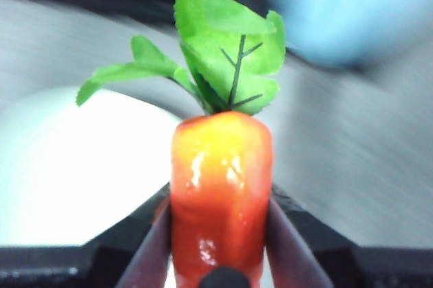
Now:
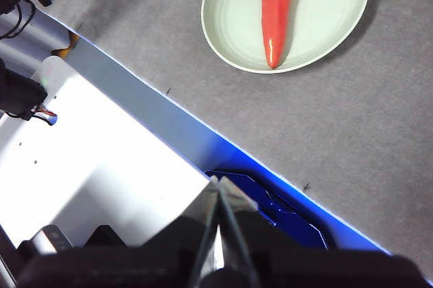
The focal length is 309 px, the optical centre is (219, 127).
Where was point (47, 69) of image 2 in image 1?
out of view
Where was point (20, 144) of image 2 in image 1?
out of view
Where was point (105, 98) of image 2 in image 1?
out of view
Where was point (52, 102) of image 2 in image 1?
out of view
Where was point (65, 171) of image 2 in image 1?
out of view
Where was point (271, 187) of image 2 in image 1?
out of view
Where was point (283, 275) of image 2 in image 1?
on the gripper
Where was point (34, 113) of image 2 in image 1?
out of view
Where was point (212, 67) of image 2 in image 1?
out of view
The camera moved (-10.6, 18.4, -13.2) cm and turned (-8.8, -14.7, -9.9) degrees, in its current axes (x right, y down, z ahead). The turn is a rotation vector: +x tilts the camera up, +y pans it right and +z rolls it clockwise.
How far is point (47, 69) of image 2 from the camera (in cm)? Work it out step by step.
Match in image 1: out of view, so can't triangulate
Depth by eye ≈ 51.8 cm
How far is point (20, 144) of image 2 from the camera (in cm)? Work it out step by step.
Match in image 1: out of view, so can't triangulate
Depth by eye ≈ 49.9 cm
